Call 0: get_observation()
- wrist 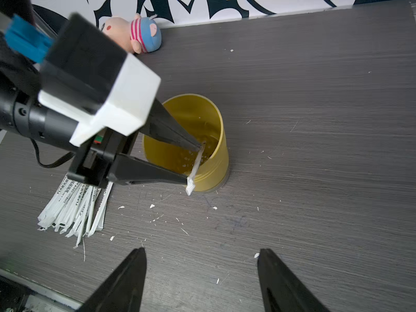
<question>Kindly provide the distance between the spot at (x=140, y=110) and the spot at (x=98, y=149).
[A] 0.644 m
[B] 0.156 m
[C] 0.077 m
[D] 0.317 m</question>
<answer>C</answer>
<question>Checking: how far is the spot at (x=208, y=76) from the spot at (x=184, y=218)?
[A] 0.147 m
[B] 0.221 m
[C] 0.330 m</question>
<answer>C</answer>
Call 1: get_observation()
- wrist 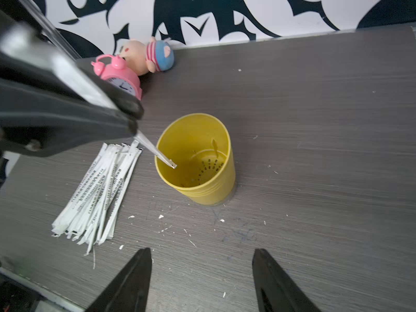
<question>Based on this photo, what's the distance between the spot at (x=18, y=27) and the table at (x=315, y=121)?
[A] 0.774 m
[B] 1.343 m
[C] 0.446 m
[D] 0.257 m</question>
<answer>C</answer>
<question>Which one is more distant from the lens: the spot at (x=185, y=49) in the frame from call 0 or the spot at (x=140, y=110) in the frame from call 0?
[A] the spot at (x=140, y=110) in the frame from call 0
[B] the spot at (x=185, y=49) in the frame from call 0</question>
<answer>B</answer>
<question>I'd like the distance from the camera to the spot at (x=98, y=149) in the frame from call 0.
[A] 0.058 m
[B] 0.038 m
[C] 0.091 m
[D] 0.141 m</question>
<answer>D</answer>
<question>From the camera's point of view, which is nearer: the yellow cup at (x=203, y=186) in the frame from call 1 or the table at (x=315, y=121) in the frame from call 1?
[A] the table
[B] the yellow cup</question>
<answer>B</answer>
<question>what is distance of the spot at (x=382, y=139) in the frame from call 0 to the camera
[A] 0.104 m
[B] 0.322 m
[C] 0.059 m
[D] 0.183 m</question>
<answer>B</answer>
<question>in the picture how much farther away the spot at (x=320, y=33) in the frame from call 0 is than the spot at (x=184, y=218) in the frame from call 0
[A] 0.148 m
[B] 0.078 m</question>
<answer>B</answer>
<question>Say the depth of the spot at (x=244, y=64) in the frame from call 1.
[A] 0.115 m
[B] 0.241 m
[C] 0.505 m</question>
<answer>C</answer>
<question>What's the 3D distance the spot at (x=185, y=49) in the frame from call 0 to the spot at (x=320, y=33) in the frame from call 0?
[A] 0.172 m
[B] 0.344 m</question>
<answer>B</answer>
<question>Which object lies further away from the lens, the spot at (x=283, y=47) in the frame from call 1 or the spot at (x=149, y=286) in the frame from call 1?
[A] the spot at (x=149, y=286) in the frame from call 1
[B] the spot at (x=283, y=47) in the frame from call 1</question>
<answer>B</answer>
